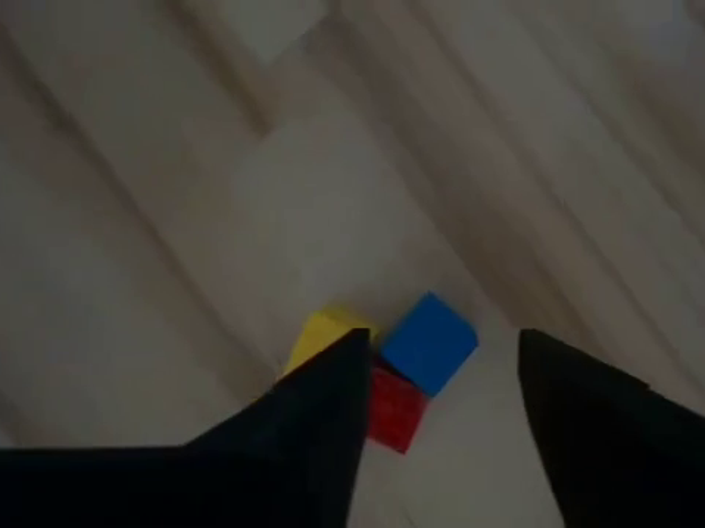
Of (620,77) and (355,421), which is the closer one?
(355,421)

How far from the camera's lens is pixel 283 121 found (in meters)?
0.23

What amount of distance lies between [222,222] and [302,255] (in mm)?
43

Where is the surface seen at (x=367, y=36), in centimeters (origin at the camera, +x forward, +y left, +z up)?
(21.9, -0.7, 10.4)

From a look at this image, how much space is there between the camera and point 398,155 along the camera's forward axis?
0.719ft

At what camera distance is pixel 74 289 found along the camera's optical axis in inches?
10.26

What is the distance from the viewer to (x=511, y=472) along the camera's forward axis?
217 millimetres

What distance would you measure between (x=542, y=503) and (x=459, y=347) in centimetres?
9.4

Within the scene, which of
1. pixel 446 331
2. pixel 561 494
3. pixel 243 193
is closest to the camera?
pixel 561 494

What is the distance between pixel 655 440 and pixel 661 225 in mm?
174

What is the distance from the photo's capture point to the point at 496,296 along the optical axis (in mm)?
213

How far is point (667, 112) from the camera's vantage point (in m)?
0.19

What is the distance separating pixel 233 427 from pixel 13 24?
0.28 m

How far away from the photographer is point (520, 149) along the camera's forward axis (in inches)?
8.14

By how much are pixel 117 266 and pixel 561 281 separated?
0.713 ft

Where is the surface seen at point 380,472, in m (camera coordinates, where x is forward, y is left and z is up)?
(0.231, -0.014, -0.101)

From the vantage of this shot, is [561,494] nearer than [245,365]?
Yes

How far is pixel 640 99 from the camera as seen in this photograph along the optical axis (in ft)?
0.64

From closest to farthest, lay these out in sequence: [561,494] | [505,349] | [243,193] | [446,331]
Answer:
[561,494] < [446,331] < [505,349] < [243,193]

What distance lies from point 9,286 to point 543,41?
0.29 m

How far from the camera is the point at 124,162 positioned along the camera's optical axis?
250 millimetres

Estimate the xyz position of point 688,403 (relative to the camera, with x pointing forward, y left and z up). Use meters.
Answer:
(0.197, -0.150, -0.063)

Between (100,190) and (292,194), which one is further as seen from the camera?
(100,190)
